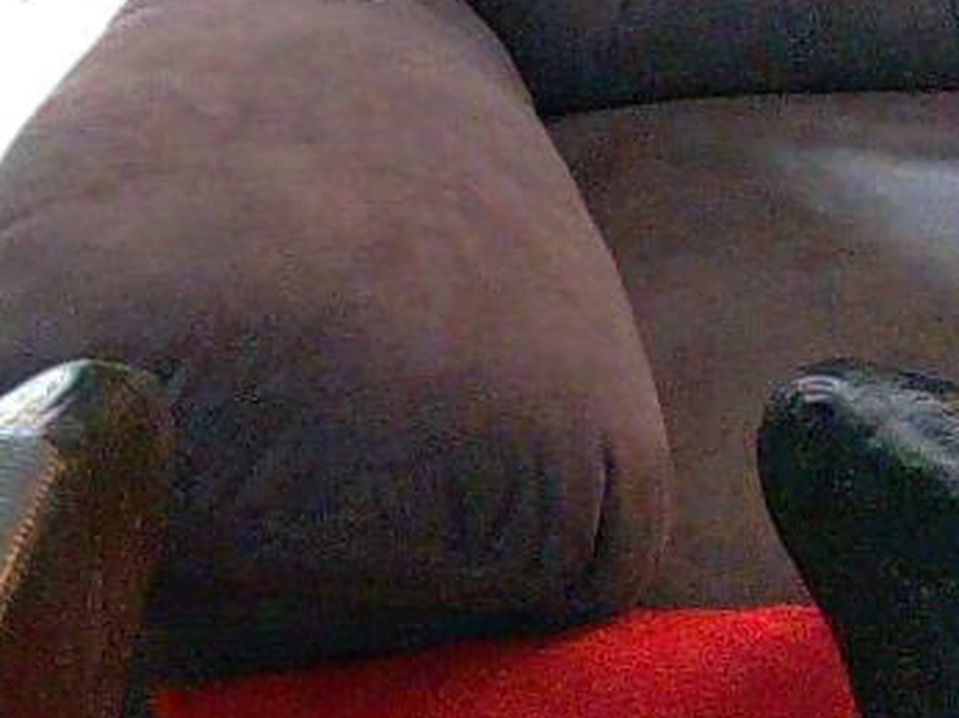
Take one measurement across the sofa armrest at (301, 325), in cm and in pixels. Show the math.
Actual size ≈ 28.8 cm
Edge pixels: (46, 108), (626, 602)
Apparent size = √((626 - 46)² + (602 - 108)²) = 762 px
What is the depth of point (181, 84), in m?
0.445
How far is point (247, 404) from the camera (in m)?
0.328
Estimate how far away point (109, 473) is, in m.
0.085
